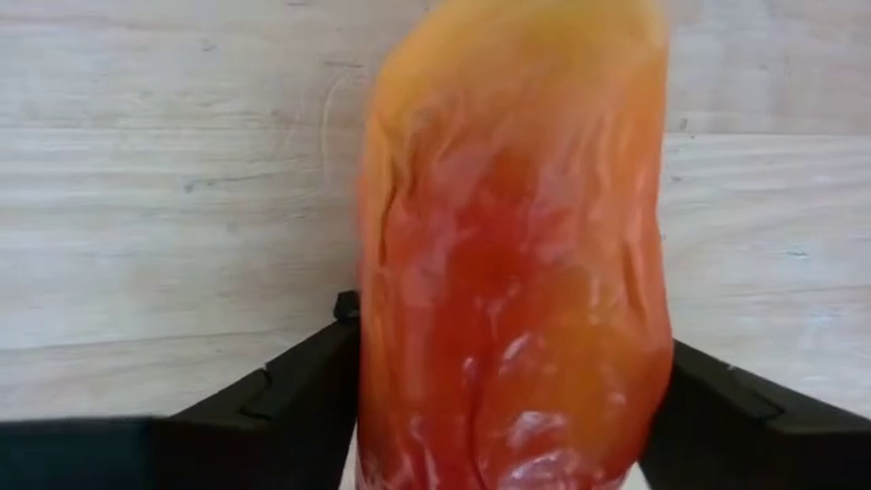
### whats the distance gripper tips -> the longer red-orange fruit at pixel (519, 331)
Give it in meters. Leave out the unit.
0.047

